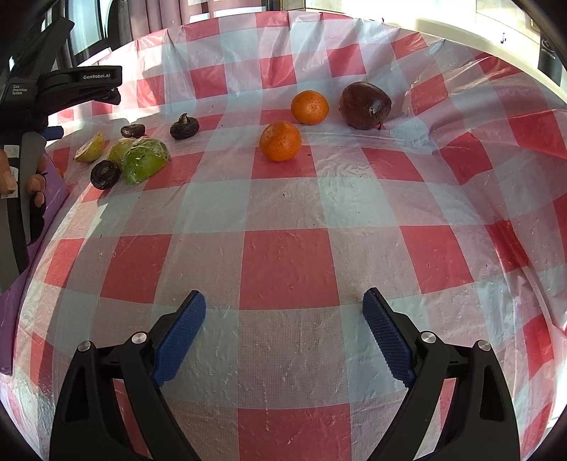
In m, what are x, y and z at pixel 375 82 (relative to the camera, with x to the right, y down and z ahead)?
(0.134, -0.226, 0.243)

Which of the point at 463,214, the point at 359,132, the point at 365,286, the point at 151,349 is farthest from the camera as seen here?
the point at 359,132

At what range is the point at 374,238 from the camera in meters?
0.144

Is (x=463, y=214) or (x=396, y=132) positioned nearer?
(x=463, y=214)

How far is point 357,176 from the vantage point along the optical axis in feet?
0.606

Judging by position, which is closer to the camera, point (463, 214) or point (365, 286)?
point (365, 286)

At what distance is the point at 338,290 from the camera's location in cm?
12.2

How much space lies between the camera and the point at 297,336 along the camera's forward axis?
0.352 ft

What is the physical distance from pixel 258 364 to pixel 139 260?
111 mm

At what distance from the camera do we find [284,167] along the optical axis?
0.630 feet

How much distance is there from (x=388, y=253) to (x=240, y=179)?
0.438 ft

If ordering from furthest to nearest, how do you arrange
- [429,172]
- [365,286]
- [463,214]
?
[429,172] → [463,214] → [365,286]

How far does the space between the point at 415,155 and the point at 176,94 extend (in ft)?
1.208

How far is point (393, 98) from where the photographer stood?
0.763ft

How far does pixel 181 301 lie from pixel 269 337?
5.8 cm

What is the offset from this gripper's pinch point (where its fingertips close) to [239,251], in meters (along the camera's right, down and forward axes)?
(-0.030, -0.026, 0.010)

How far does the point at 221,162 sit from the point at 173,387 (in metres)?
0.192

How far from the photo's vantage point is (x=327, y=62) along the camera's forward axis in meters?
0.257

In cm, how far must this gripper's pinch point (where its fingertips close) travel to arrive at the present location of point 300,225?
5.0

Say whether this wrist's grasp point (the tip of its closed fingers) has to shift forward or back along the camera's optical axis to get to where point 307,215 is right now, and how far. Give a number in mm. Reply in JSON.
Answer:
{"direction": "forward", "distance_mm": 28}

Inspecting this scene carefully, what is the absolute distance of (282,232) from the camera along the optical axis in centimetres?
14.8

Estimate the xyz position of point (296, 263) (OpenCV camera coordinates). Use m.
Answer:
(0.007, 0.017, 0.134)

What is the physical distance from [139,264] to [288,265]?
108mm

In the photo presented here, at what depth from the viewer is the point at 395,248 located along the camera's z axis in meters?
0.138

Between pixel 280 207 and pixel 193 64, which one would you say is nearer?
pixel 280 207

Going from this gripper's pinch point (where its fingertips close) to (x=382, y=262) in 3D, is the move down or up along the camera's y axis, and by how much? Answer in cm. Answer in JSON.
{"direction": "up", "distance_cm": 1.9}

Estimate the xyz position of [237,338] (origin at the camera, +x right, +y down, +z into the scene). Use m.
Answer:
(-0.025, 0.055, 0.106)
